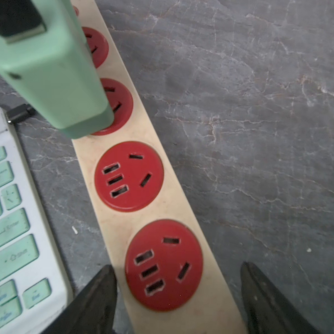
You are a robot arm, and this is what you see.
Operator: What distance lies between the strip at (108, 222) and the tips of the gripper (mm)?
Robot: 44
